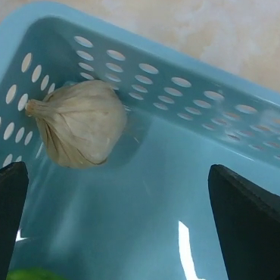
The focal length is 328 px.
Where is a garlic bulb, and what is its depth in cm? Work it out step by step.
Location: (78, 123)
Endpoints: (62, 86), (103, 163)
Apparent span = sqrt((103 - 62)^2 + (163 - 86)^2) = 87 px
Real span ≈ 4.4 cm
Depth = focal length * real span / apparent span = 328 * 4.4 / 87 = 16.6 cm
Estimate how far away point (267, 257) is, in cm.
9.0
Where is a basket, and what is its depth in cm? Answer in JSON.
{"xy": [243, 123], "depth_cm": 15.8}
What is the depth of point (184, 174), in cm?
20.2
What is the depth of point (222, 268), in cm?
19.7
